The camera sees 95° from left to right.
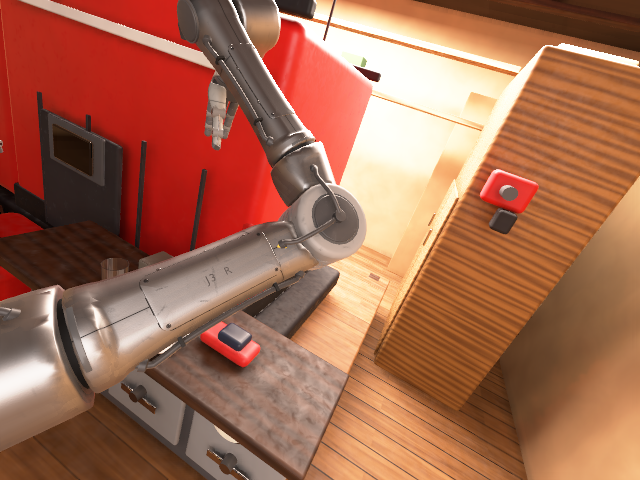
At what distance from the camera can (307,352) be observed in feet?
3.32

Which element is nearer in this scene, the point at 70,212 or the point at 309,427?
the point at 309,427

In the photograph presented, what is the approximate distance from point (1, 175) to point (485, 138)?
3137mm

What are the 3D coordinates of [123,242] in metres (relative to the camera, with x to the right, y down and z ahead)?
(-0.819, 0.010, 1.232)

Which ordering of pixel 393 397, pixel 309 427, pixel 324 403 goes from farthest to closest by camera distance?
pixel 393 397, pixel 324 403, pixel 309 427

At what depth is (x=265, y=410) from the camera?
785mm

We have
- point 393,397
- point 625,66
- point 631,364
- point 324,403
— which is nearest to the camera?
point 324,403

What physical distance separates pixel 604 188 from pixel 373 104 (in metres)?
3.01

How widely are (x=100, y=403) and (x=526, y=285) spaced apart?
2.24 m

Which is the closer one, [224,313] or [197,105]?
[224,313]

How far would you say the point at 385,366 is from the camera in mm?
2343

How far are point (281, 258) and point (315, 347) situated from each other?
156.2cm

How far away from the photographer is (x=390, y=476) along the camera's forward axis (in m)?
1.66

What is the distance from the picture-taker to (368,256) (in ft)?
14.02

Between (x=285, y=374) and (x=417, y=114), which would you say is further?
(x=417, y=114)

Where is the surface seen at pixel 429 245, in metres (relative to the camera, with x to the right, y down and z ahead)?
(0.781, 0.039, 2.107)

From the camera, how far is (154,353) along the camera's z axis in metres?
0.27

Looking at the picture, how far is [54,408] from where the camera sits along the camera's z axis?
0.22 metres

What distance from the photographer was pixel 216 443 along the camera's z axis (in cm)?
91.4

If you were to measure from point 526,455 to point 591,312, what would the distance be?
3.544 feet

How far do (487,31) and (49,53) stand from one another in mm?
3991

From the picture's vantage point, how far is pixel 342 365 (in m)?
1.71

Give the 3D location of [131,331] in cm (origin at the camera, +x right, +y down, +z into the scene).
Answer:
(-16.1, 7.8, 25.3)
